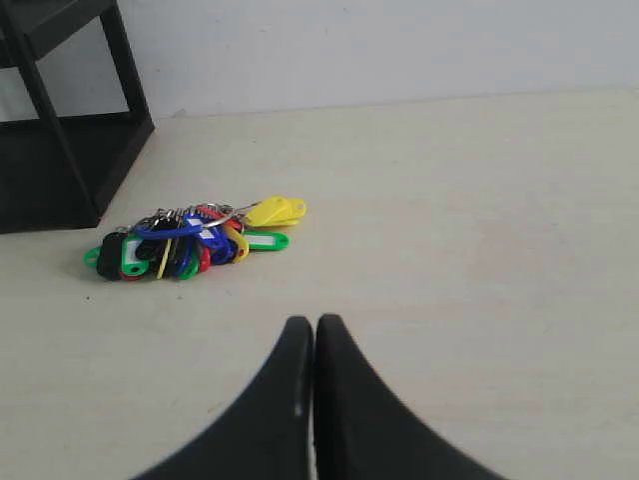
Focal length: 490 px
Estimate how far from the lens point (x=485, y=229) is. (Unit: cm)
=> 41.8cm
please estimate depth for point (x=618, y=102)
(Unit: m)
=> 0.590m
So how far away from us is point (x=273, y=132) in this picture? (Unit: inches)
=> 24.1in
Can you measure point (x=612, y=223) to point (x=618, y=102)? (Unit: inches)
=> 10.1in
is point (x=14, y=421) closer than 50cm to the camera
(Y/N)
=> Y
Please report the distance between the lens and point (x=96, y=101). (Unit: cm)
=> 65.8cm
